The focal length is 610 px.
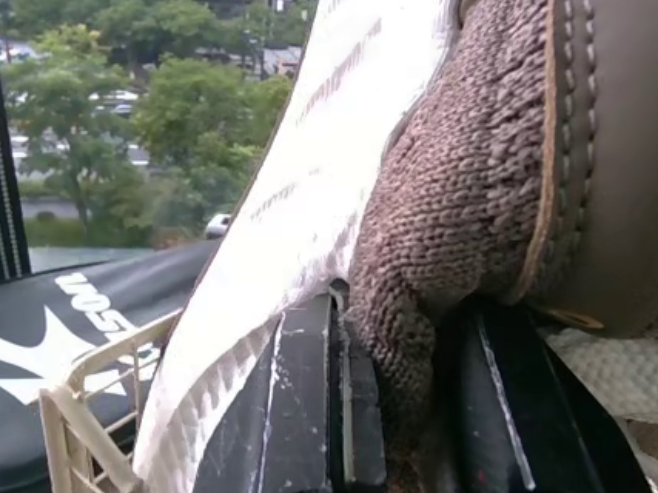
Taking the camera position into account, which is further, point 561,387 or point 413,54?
point 413,54

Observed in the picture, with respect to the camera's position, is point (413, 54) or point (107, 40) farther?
point (107, 40)

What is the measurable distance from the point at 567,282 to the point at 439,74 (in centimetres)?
3.7

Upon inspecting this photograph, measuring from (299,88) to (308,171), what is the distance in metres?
0.034

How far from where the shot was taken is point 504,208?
0.222ft

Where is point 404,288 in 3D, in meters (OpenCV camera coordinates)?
(0.009, 0.005, 0.073)

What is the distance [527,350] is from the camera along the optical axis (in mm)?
70

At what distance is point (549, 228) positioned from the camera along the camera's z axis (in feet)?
0.218

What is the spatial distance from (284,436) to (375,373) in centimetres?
1.5

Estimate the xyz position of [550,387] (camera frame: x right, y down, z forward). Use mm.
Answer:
(24, 15, 66)

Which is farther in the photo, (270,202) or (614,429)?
(270,202)

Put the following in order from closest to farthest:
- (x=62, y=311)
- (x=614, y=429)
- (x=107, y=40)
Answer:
(x=614, y=429)
(x=62, y=311)
(x=107, y=40)

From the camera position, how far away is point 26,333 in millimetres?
441

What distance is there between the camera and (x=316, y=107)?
0.443 feet

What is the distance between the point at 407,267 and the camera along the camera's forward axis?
72mm

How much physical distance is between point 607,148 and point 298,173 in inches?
2.89

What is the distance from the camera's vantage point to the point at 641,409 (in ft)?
0.281

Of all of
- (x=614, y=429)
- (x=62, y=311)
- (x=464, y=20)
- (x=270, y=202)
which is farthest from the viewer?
(x=62, y=311)

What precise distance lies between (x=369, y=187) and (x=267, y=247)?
3.7 cm

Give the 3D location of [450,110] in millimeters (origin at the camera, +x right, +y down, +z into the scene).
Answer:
(16, -17, 78)

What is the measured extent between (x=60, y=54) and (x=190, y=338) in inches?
37.79

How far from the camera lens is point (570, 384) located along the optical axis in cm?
6.7

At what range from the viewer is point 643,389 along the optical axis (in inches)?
3.36
